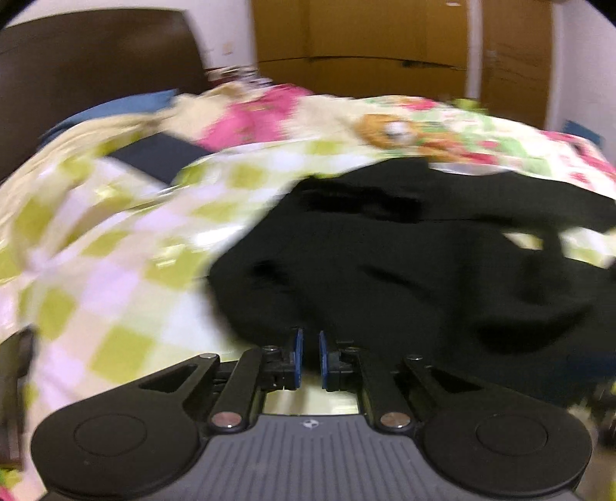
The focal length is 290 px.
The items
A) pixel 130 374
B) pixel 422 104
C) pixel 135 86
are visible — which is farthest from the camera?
pixel 422 104

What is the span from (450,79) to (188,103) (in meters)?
1.931

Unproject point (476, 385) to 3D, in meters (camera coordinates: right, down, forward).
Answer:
(0.051, 0.035, 0.070)

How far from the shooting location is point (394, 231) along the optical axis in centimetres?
27.1

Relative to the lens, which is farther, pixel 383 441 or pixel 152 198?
pixel 152 198

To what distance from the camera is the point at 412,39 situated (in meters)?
1.455

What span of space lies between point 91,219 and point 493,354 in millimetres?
490

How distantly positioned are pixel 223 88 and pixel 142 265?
3.276 ft

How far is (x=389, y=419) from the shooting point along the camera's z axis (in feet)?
0.194

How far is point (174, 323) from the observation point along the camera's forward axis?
9.09 inches

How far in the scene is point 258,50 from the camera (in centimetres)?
169.7

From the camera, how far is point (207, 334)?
0.226m

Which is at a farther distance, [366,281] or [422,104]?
[422,104]

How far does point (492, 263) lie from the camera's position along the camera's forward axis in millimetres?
240

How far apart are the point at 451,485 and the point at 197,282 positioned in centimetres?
26.7

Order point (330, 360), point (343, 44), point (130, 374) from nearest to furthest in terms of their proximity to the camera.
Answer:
point (330, 360)
point (130, 374)
point (343, 44)

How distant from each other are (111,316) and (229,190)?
261mm

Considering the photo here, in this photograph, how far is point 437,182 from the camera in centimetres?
32.8

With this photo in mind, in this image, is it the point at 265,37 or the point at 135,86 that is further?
the point at 265,37

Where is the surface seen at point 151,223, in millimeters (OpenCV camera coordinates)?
(-191, -55, 309)

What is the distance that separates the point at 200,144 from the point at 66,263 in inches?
17.65

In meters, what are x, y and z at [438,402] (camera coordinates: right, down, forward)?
(0.034, 0.035, 0.063)

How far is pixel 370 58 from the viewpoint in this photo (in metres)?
1.625
